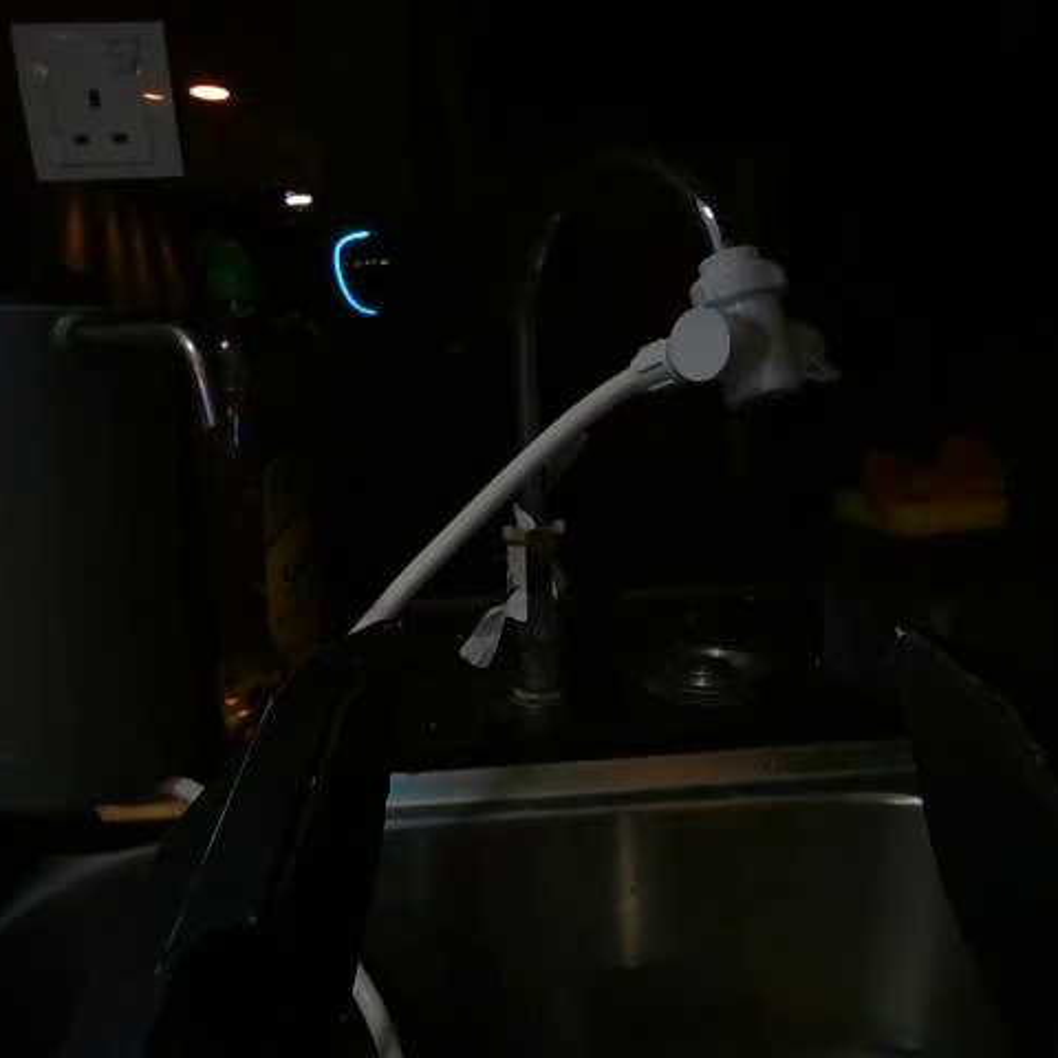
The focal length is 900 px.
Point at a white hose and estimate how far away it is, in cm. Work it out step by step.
Pixel: (629, 384)
Edge pixels: (353, 627), (638, 371)
Apparent span = √((638 − 353)² + (627 − 371)²) = 383 px
True span ≈ 17.1 cm
Depth = focal length × true span / apparent span = 900 × 17.1 / 383 = 40.2 cm
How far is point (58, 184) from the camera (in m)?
0.505
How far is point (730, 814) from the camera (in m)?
0.477
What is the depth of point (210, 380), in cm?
32.8
